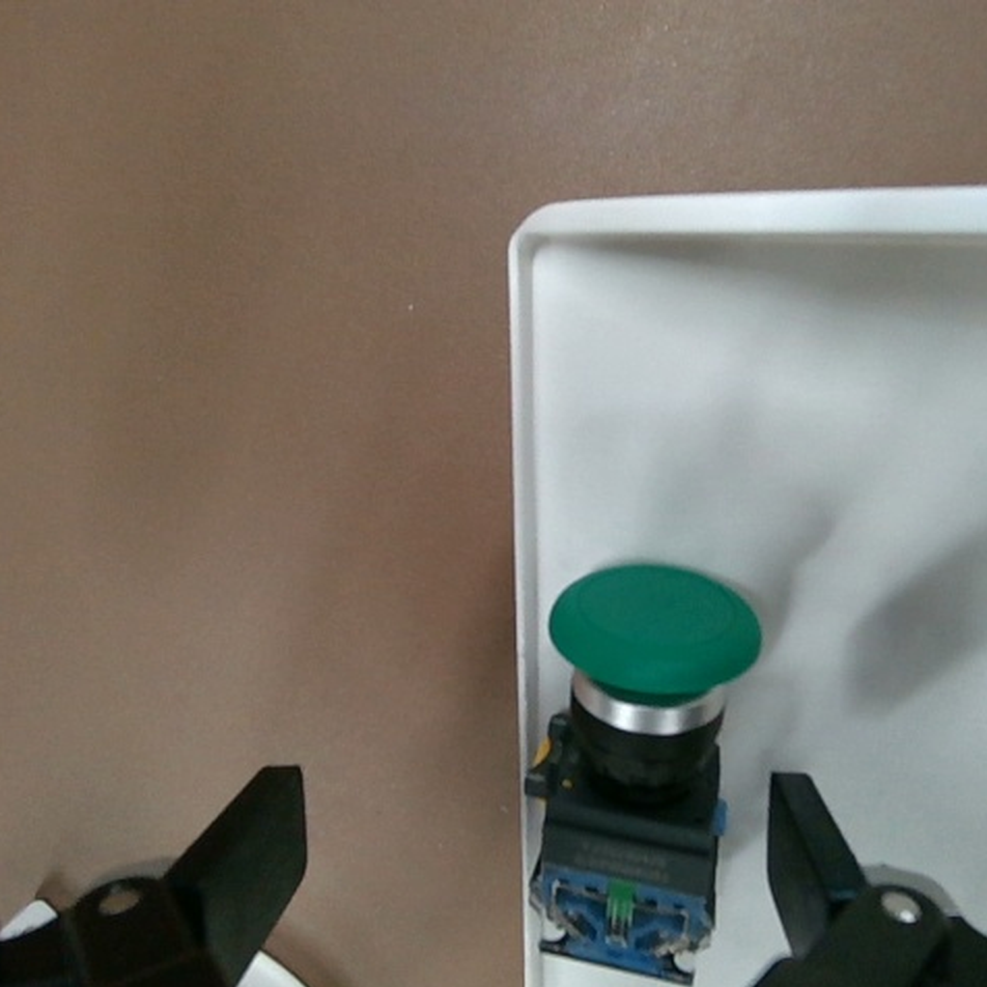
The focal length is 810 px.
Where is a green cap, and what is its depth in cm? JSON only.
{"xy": [662, 633], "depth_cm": 17.9}
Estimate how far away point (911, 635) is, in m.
0.222
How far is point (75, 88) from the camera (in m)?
0.233
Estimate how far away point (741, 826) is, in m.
0.247
